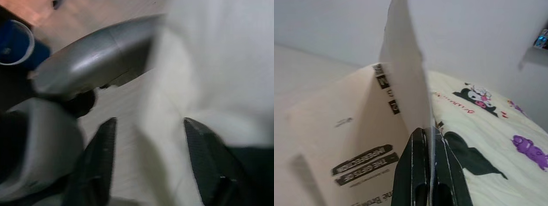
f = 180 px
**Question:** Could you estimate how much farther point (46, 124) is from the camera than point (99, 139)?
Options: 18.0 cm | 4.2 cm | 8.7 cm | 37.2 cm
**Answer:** 8.7 cm

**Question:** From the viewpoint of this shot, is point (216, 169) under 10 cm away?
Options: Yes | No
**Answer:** Yes

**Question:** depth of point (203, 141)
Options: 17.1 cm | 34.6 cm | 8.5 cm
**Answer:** 8.5 cm

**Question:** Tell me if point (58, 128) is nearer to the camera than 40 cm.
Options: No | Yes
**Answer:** Yes

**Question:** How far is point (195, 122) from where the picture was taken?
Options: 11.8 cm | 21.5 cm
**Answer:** 11.8 cm

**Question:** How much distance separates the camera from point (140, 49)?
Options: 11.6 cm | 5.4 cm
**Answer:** 11.6 cm

